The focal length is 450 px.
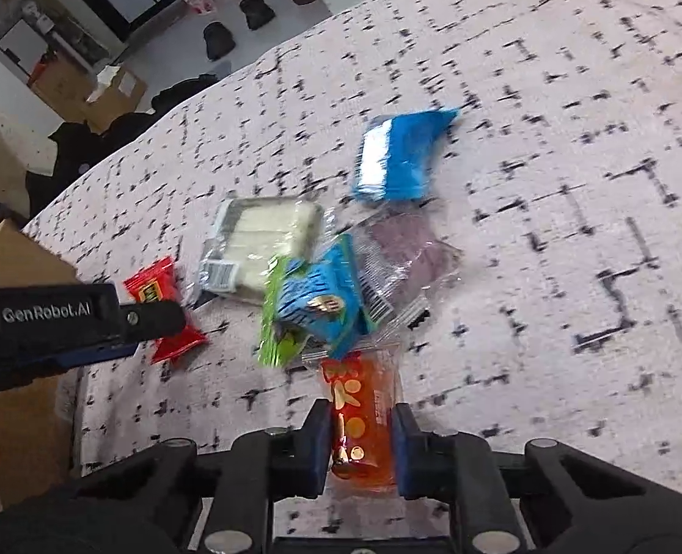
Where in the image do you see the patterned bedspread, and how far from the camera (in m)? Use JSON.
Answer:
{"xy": [626, 205], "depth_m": 0.155}

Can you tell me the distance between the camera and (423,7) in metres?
0.285

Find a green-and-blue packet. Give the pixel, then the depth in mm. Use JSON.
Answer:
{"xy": [315, 309], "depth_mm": 168}

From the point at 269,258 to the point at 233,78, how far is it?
0.798ft

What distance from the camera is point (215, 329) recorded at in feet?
0.783

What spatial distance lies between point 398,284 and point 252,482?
111 millimetres

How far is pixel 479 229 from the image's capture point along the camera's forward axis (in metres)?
0.184

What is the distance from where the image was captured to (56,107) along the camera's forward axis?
60.42 inches

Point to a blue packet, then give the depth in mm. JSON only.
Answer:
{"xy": [400, 156], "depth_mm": 192}

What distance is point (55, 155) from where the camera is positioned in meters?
0.956

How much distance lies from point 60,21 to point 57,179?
2017 mm

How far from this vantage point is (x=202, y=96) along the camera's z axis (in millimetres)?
380

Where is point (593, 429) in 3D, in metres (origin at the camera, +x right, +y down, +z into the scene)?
(0.082, 0.049, 0.126)

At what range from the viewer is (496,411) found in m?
0.145

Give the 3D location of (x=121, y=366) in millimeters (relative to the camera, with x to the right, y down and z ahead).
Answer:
(-140, 55, 263)

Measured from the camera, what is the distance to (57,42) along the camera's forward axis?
2.232 metres

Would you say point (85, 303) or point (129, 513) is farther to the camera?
point (85, 303)

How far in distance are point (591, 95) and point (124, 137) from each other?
1448 millimetres

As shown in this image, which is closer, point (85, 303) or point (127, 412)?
point (85, 303)

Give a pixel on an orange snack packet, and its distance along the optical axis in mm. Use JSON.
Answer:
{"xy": [360, 419], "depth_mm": 131}
